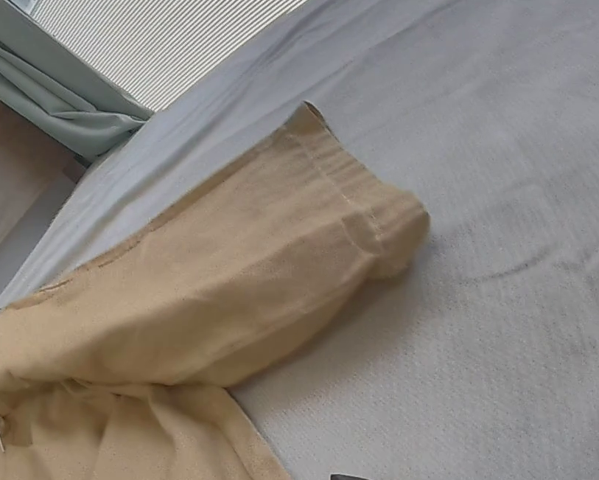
camera to the spot at <159, 271> distance pls
(1) 52.5 cm
(2) 29.1 cm
2

Between the spot at <270, 13> and the spot at <218, 343>, which is at greater depth?
(1) the spot at <270, 13>
(2) the spot at <218, 343>
1

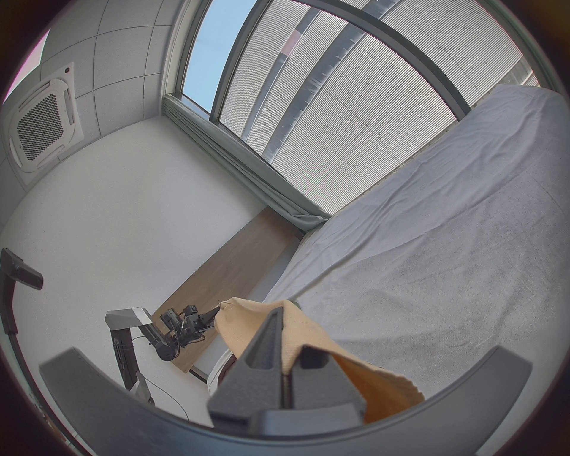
camera to the spot at <297, 188> distance pls
(1) 135.8 cm
(2) 33.0 cm
(3) 67.0 cm
(4) 275.2 cm
1

Between the spot at <243, 277> and the spot at <178, 301>, which is at greater depth?
(1) the spot at <243, 277>
(2) the spot at <178, 301>
1

